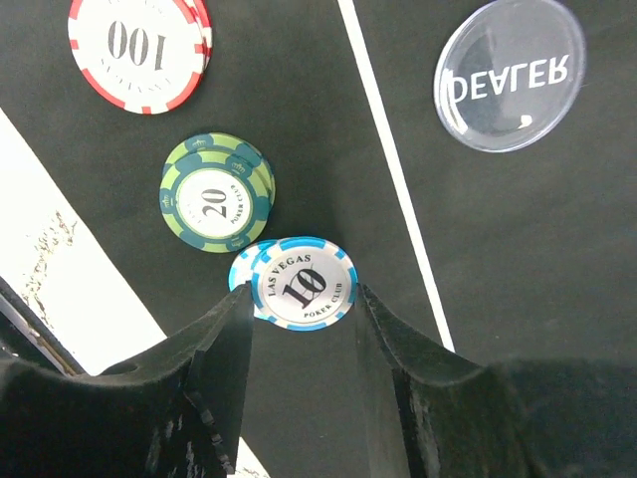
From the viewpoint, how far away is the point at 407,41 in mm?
130

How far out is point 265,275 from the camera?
0.140m

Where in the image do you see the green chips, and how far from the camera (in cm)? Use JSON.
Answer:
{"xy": [215, 194], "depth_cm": 14.2}

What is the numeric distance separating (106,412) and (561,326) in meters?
0.204

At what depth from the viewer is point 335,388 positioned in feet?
0.665

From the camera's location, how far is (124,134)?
14.0 cm

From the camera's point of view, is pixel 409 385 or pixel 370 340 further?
pixel 370 340

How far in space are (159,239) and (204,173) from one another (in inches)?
1.58

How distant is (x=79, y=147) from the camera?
141mm

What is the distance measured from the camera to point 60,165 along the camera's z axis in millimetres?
144

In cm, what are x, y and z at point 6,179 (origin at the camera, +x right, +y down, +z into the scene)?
(-11.9, -2.3, 14.6)

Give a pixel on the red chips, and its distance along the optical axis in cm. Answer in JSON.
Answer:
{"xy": [139, 50], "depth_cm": 11.9}

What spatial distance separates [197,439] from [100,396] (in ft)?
0.108

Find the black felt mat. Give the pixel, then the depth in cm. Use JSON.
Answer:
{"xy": [299, 100], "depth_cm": 13.7}

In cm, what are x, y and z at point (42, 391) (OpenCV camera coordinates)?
(-2.7, 1.4, 3.7)

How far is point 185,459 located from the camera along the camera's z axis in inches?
2.65

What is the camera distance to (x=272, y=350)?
7.44 inches

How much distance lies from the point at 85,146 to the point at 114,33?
44 mm

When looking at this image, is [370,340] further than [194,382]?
Yes

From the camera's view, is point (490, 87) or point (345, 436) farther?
point (345, 436)

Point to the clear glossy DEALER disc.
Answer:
(510, 76)
